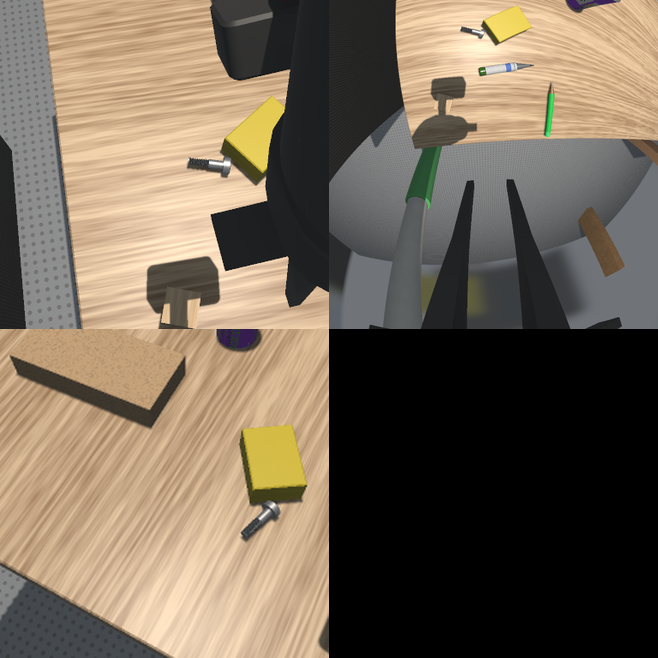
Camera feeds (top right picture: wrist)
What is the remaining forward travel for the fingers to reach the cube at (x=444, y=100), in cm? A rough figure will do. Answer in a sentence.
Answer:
The fingertips would draw even with the cube at (x=444, y=100) after a forward move of 19 cm.
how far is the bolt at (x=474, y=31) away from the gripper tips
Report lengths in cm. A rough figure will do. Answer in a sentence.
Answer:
Measured from the fingertips, the bolt at (x=474, y=31) is 28 cm away.
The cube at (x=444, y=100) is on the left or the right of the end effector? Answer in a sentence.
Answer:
The side of the gripper that the cube at (x=444, y=100) is on is the left.
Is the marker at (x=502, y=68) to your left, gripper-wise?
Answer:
Nope
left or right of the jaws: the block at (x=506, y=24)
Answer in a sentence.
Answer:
The side of the gripper that the block at (x=506, y=24) is on is the right.
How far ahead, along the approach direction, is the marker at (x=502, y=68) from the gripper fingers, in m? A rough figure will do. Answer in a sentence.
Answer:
The remaining forward travel before the fingers are even with the marker at (x=502, y=68) is 0.21 m.
